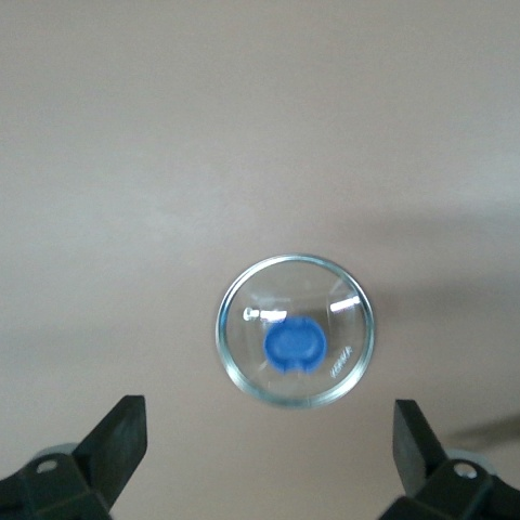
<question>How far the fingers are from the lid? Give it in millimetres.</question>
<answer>240 mm</answer>
